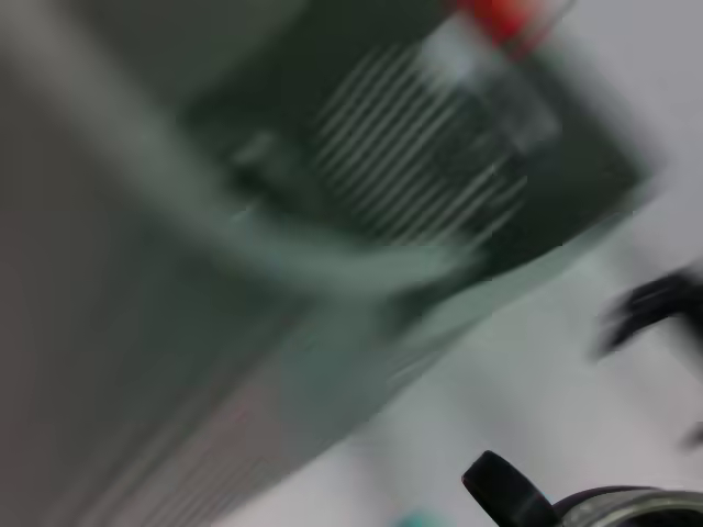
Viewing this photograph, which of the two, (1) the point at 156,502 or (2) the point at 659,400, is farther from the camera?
(2) the point at 659,400

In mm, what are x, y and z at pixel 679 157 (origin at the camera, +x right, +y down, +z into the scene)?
(419, -138, 846)

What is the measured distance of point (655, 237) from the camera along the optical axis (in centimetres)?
88.2

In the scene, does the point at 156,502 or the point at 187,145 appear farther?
the point at 187,145

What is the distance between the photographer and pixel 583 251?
311 mm

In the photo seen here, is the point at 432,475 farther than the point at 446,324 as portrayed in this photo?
Yes

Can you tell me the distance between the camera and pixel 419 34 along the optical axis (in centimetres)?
44.9

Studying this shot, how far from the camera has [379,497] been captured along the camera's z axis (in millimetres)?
362

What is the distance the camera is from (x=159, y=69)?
0.413 meters

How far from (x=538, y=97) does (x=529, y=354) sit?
22.7 cm

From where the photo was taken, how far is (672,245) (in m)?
0.873

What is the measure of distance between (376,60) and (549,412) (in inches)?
11.55

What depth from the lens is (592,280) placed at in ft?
2.441

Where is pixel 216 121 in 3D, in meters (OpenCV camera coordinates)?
(-0.090, -0.104, 0.477)

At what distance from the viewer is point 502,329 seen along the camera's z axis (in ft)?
1.811

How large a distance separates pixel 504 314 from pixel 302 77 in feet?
0.852

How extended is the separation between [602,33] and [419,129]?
521mm

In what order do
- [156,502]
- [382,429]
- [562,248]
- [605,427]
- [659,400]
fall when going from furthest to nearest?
[659,400] → [605,427] → [382,429] → [562,248] → [156,502]

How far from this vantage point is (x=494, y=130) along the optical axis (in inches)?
17.18

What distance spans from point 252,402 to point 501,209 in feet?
0.999

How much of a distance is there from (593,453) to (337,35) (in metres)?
0.365

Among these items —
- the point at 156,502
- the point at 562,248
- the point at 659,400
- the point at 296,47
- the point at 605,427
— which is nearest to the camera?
the point at 156,502

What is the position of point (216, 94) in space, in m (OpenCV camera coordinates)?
(-0.087, -0.119, 0.462)
